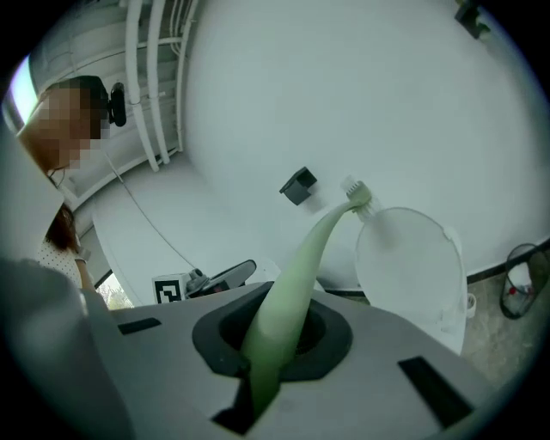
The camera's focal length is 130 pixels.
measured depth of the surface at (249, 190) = 1.085 meters.
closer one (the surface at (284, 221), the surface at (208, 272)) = The surface at (284, 221).
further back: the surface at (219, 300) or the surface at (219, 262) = The surface at (219, 262).
